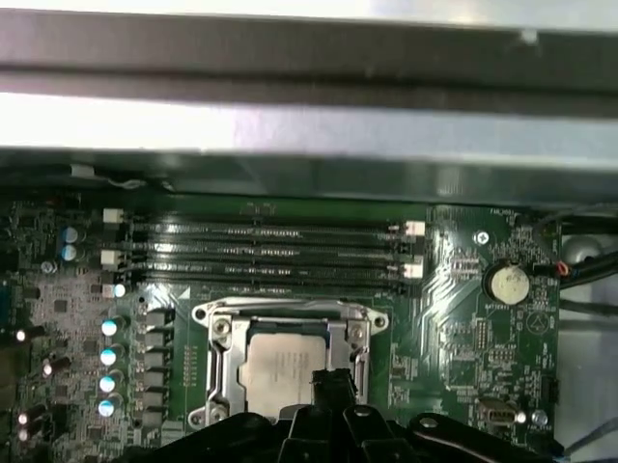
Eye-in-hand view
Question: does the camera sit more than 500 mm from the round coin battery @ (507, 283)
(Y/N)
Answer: N.

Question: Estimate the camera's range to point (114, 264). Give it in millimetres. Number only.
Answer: 186

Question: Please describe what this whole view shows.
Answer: A green circuit board sits inside a metal case, with a square silver processor in a metal frame near the bottom middle and a row of long memory slots above it. A round silver coin battery is on the right, with some dark cables beyond the board's edge. Blurry metal bars cross the top of the view, and a black gripper reaches in from the bottom.

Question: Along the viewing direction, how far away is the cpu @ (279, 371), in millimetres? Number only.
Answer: 193

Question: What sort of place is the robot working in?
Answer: Inside an open computer case

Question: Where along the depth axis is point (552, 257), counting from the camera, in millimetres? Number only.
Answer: 201

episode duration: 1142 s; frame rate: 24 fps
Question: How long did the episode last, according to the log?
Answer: The episode lasted 1142 s.

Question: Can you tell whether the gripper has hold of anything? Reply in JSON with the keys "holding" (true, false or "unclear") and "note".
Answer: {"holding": "unclear", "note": "The dark gripper tips are over the lower part of the metal-framed processor area, but no grasped object can be clearly seen."}

